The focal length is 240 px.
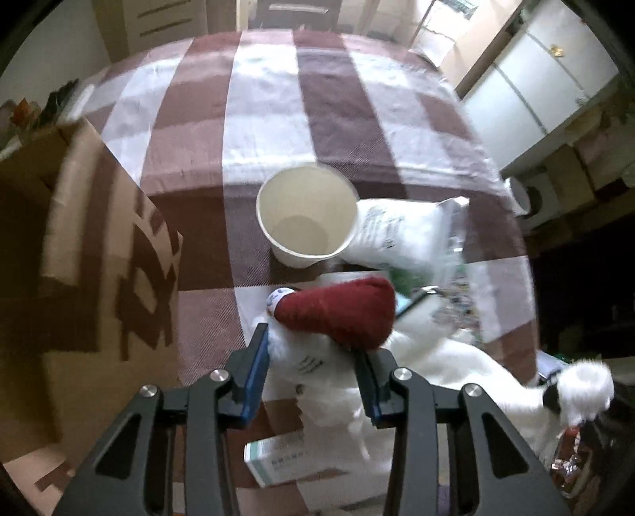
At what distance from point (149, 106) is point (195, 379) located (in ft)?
1.190

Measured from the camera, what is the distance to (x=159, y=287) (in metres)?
0.146

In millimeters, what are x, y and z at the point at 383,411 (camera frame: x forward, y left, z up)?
(65, -22, -45)

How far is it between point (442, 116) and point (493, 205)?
0.166 metres

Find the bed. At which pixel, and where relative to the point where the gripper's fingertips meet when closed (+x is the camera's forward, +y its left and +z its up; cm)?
(270, 99), offset (12.7, 5.2, 25.0)

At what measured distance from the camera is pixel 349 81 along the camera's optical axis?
0.935 feet

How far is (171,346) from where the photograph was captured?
0.556 feet

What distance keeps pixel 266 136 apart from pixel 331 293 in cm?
23.0

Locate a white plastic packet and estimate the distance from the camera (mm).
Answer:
[405, 234], 182 mm

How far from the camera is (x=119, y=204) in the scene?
88 millimetres

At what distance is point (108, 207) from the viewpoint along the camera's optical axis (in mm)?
79

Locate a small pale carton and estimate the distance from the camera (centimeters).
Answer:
(278, 461), 15.1 centimeters

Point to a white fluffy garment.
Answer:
(437, 369)

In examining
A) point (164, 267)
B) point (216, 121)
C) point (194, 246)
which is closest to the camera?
point (164, 267)

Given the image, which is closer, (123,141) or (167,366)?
(167,366)

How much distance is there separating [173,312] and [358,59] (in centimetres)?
46.5

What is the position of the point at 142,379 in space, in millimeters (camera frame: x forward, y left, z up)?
(113, 104, -69)

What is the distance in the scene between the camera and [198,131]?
0.772 ft

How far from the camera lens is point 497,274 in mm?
248

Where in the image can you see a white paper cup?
(306, 214)

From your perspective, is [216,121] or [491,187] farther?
[491,187]

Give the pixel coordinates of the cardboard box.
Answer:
(91,238)

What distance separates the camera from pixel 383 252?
18.9 cm
